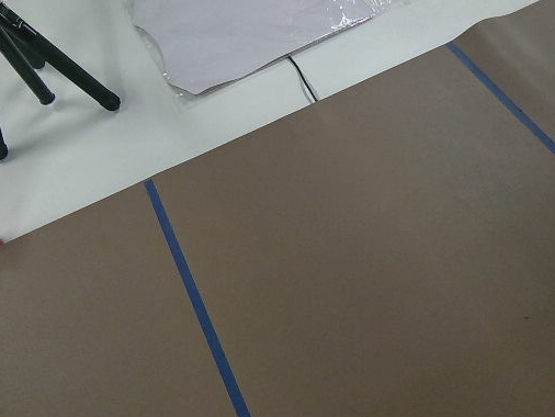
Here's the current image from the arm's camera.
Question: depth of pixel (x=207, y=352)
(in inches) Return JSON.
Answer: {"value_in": 18.6}

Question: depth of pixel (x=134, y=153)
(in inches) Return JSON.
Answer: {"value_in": 28.9}

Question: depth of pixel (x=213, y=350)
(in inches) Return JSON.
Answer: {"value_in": 18.6}

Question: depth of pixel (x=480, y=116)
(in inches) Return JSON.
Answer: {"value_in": 22.1}

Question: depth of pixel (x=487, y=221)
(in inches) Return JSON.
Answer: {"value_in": 19.6}

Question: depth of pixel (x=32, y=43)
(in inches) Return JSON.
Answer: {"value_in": 27.4}

